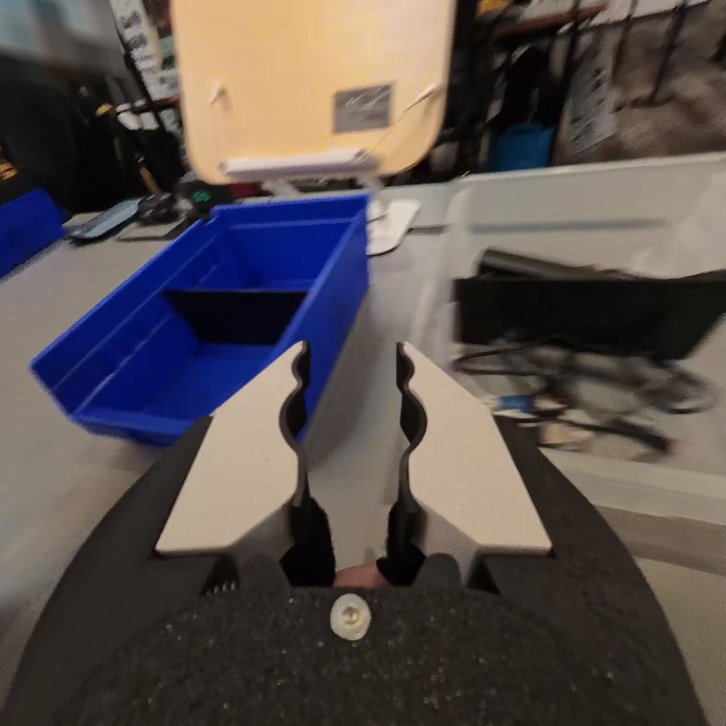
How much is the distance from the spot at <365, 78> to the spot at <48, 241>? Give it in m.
A string stretched from the spot at <365, 78> to the spot at <48, 241> would measure 0.883 meters.

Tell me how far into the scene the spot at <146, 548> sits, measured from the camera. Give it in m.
The estimated depth of the spot at <146, 548> from the camera is 0.060 meters.

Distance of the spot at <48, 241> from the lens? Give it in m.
Relative to the camera, the spot at <48, 241> sits at a depth of 0.835 meters.

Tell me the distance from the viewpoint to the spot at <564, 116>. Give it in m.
The spot at <564, 116> sits 1.991 meters from the camera.

